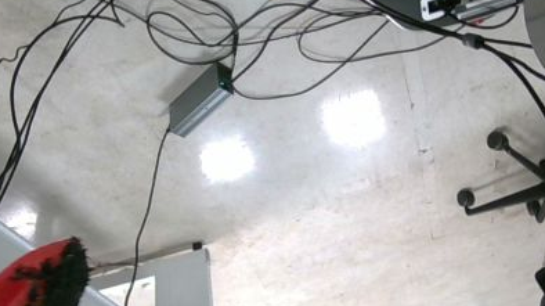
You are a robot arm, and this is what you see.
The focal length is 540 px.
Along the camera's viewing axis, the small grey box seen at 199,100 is 138 cm out.
